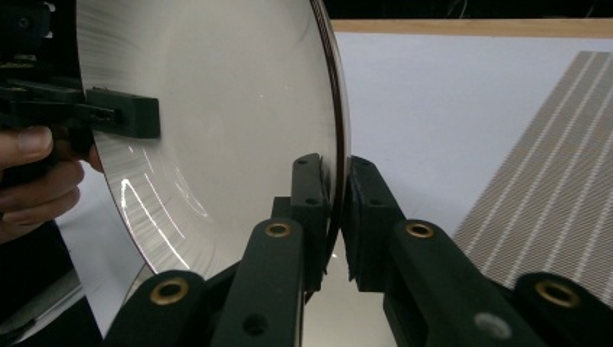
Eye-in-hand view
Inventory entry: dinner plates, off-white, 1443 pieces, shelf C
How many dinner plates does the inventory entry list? The entry lists 1443 pieces.
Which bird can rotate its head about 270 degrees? An owl
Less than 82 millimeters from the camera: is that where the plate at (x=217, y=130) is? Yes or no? no
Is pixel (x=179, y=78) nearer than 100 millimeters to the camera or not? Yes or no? no
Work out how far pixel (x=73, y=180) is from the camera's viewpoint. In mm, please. approximately 214 millimeters
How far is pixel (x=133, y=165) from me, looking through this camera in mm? approximately 188 millimeters
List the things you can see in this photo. Plate, black grippers, hand, woven mat, white surface
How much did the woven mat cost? Can't tell from the photo
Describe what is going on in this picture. A shiny, pale plate is held up on its edge by black gripper jaws over a white surface, with a hand at the left and a woven mat at the right.
